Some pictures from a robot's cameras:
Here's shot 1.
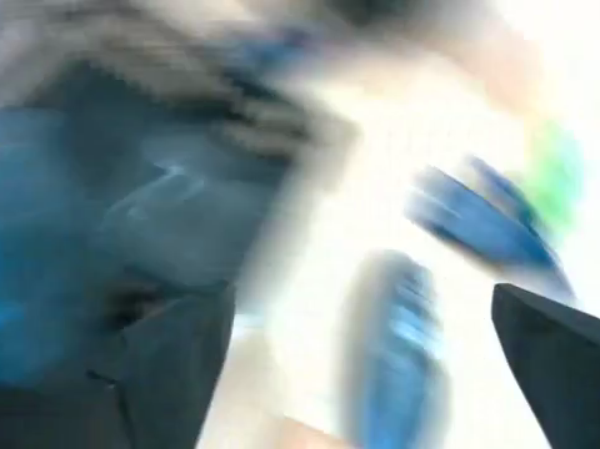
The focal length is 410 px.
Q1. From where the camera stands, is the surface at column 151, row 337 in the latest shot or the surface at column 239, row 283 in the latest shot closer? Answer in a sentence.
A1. That's the surface at column 151, row 337 in the latest shot.

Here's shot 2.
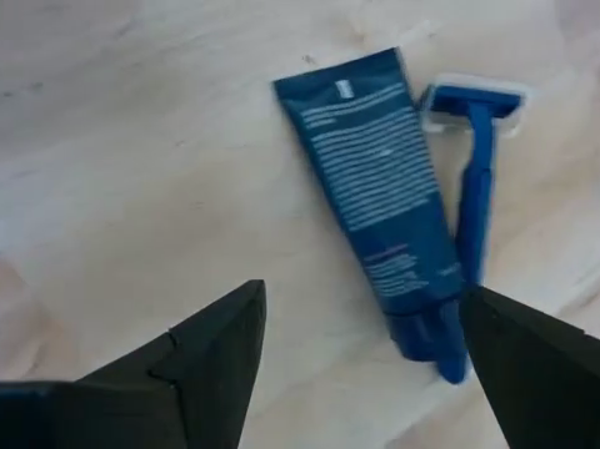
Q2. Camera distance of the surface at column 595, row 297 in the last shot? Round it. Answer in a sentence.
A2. It's 18 cm away.

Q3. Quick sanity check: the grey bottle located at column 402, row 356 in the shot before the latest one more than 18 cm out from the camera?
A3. yep

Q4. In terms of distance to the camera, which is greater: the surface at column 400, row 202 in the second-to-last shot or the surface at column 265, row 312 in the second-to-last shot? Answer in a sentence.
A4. The surface at column 400, row 202 in the second-to-last shot, it's more distant.

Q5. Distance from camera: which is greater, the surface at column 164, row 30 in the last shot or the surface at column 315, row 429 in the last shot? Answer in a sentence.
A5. The surface at column 315, row 429 in the last shot sits farther back.

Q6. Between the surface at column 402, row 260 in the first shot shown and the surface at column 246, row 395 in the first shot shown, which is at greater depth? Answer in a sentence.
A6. I'd go with the surface at column 402, row 260 in the first shot shown.

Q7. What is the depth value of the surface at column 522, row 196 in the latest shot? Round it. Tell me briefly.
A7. 17 cm, roughly.

